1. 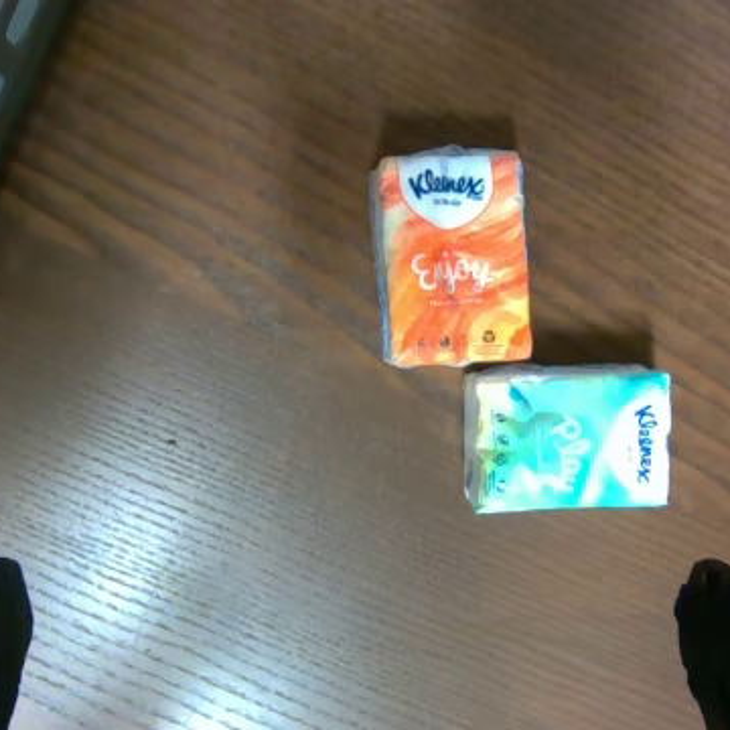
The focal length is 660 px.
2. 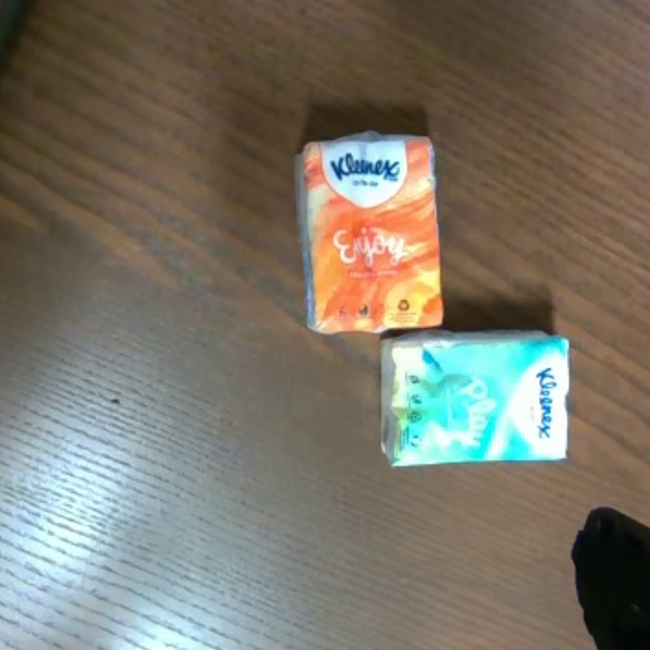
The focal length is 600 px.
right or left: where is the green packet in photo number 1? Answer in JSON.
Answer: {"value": "right"}
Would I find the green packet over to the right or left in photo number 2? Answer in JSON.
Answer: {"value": "right"}
